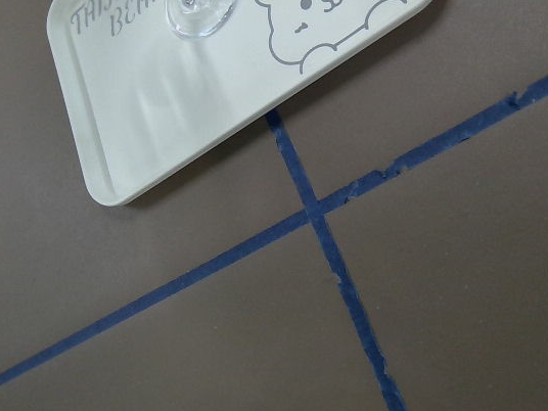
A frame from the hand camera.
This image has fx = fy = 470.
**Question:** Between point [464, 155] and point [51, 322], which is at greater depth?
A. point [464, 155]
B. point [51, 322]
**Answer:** B. point [51, 322]

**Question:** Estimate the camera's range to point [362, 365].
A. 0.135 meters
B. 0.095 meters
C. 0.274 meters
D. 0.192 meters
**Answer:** C. 0.274 meters

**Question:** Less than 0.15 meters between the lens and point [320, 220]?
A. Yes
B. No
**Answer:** B. No

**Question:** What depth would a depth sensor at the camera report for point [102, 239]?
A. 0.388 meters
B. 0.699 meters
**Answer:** A. 0.388 meters

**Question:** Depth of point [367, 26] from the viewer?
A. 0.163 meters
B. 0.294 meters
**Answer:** B. 0.294 meters

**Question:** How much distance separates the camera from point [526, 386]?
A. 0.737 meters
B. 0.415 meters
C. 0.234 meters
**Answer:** C. 0.234 meters

